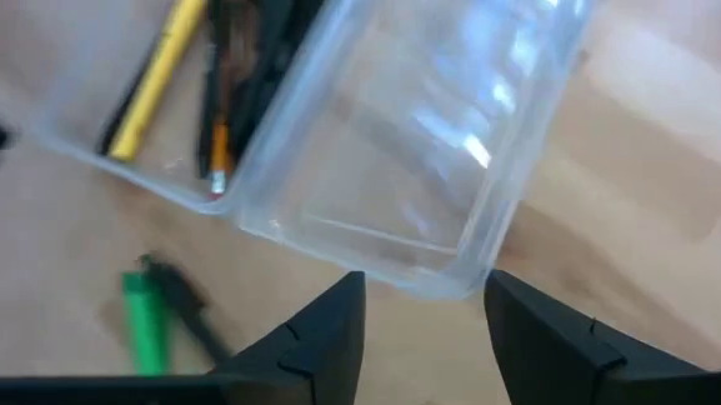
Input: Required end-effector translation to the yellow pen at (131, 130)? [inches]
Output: Left 6.3 inches, up 1.0 inches and forward 5.4 inches
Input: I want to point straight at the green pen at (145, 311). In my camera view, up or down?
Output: Down
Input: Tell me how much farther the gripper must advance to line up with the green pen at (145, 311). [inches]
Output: 3.0 inches
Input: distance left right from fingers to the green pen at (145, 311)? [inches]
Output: Left 5.3 inches
